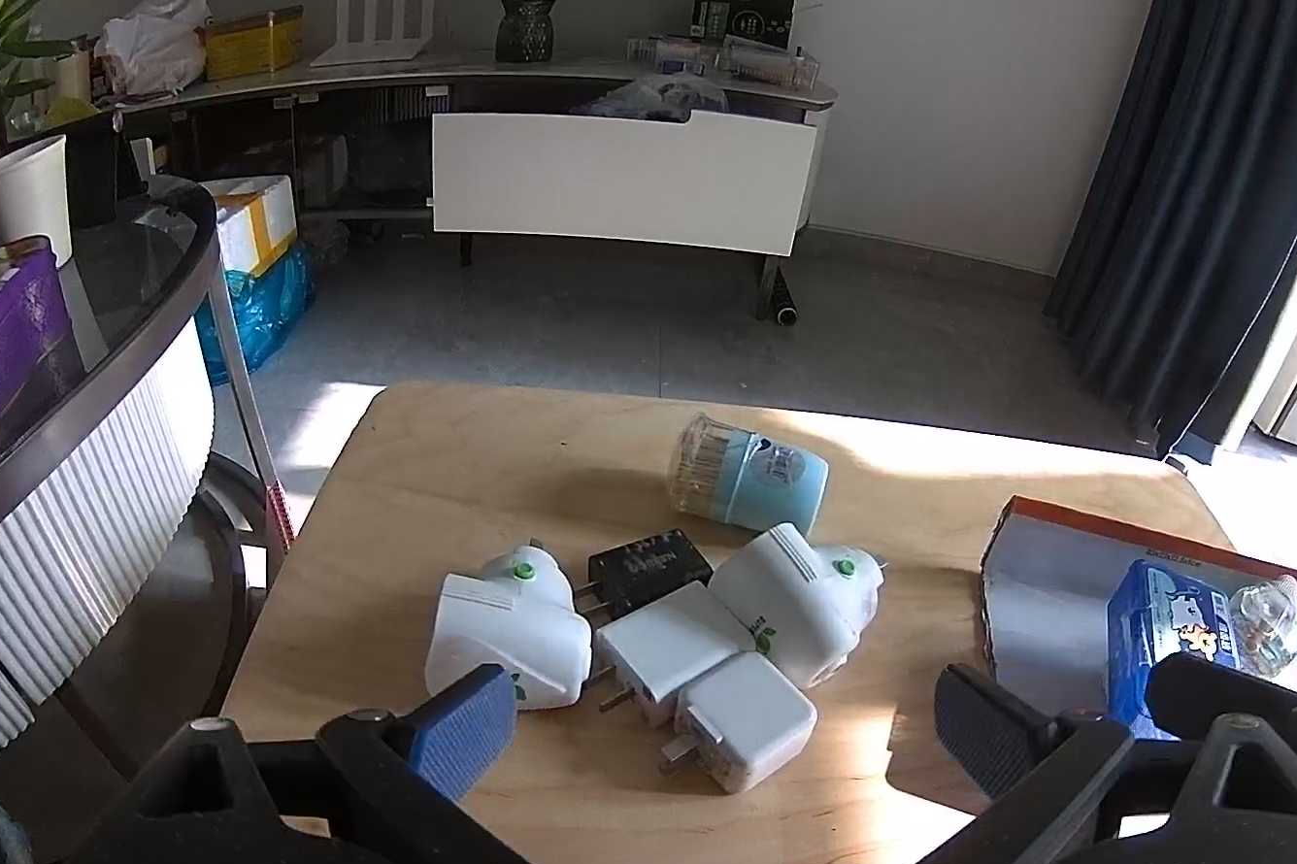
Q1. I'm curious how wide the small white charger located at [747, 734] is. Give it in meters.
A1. 0.043

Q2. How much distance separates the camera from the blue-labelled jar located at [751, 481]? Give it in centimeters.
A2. 32.3

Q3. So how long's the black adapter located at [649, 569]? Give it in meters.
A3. 0.048

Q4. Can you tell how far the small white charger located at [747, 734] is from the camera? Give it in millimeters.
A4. 238

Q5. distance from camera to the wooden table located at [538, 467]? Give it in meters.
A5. 0.363

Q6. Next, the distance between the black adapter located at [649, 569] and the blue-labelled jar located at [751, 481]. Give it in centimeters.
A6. 6.3

